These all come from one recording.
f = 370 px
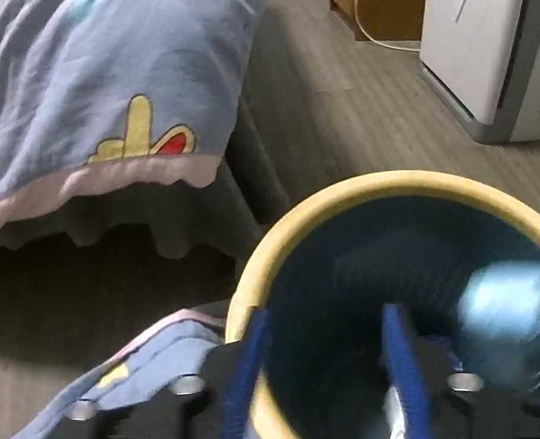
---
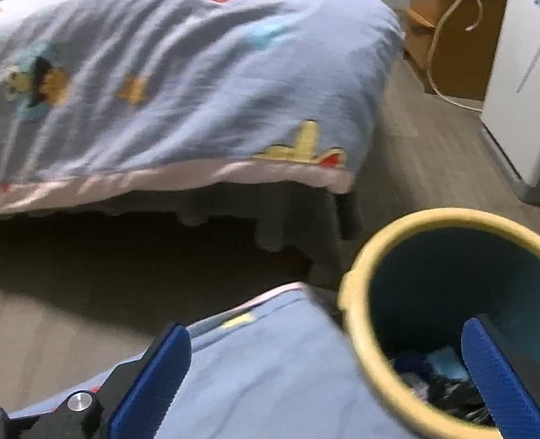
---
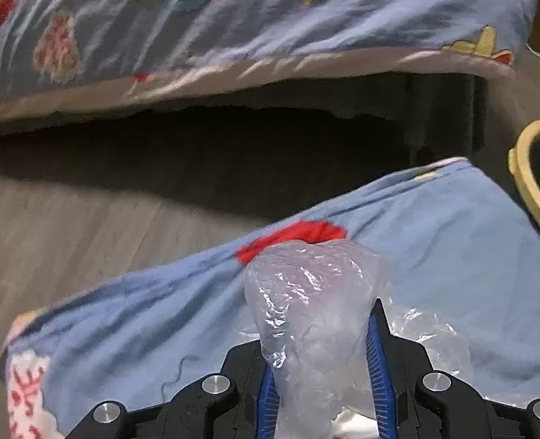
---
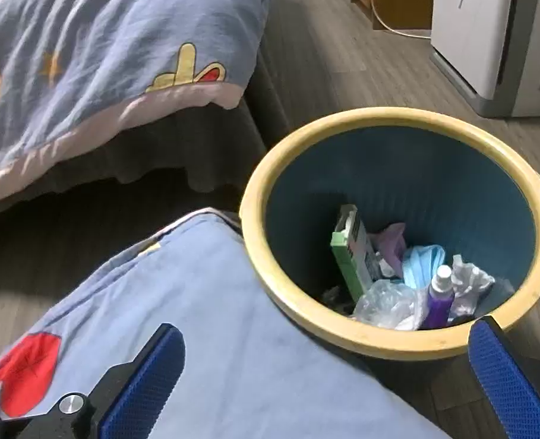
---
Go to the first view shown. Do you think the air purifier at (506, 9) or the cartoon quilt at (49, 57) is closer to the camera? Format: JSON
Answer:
{"estimate": "cartoon quilt"}
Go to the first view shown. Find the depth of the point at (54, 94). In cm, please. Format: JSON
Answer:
{"estimate_cm": 23.3}
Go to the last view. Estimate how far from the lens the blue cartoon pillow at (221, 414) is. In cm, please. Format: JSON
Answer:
{"estimate_cm": 21.5}
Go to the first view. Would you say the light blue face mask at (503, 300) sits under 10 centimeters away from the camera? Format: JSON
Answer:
{"estimate": false}
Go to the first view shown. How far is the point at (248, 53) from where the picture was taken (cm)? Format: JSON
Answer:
{"estimate_cm": 25.0}
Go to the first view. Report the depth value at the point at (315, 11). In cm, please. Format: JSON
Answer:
{"estimate_cm": 147.6}
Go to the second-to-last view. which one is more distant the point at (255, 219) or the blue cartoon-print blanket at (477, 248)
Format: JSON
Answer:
{"estimate": "point at (255, 219)"}
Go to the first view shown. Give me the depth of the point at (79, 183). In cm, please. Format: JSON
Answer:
{"estimate_cm": 24.5}
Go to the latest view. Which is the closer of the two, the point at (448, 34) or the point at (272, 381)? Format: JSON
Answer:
{"estimate": "point at (272, 381)"}
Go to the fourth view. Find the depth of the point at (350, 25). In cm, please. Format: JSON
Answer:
{"estimate_cm": 128.0}
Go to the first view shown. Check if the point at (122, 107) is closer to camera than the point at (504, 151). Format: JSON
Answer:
{"estimate": true}
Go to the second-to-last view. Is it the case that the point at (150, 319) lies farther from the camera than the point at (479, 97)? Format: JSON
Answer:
{"estimate": false}
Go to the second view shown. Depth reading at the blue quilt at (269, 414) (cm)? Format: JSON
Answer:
{"estimate_cm": 25.2}
